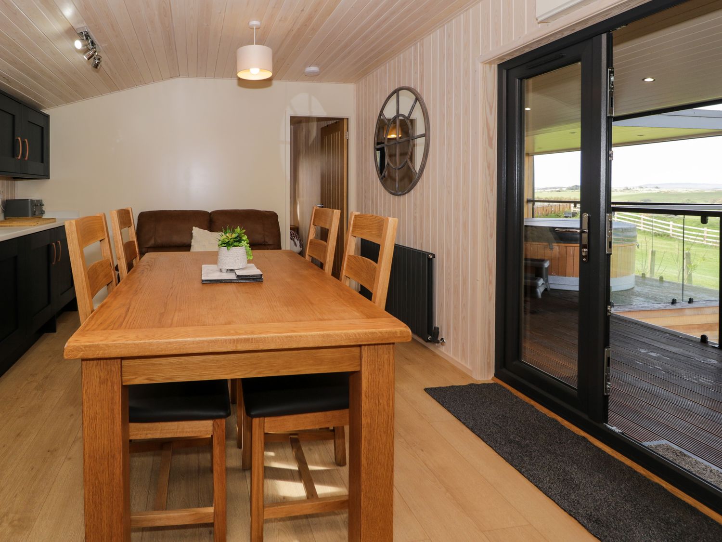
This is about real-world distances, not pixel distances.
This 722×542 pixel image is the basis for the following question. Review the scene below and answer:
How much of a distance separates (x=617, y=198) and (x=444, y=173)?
177 centimetres

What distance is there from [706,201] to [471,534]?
13.1 ft

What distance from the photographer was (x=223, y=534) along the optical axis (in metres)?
1.70

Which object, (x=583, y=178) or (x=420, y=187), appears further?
(x=420, y=187)

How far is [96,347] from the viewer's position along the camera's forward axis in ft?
3.93

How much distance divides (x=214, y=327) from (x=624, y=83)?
4.61 metres

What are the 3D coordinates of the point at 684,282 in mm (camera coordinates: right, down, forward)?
(2637, 94, 4527)

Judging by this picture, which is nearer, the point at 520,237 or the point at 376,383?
the point at 376,383

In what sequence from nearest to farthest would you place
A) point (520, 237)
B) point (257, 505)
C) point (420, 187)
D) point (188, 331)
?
1. point (188, 331)
2. point (257, 505)
3. point (520, 237)
4. point (420, 187)

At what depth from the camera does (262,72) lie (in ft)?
12.9

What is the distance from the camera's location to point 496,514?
6.40 feet

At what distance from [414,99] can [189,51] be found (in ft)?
6.13

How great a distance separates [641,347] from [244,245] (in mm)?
3265

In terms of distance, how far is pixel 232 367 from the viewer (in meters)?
1.33

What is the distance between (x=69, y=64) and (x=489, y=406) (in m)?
3.74

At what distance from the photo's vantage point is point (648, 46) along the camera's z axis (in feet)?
12.1

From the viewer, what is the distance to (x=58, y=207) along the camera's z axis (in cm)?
542

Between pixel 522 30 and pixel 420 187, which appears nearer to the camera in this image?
pixel 522 30

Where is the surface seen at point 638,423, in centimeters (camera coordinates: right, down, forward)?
(137, 76, 275)

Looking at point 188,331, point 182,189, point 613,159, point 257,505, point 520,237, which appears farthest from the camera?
point 182,189

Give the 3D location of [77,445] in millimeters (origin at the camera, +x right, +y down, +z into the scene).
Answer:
(-1267, 780, 2482)

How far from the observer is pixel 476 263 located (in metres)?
3.39

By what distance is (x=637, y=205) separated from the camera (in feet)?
15.0
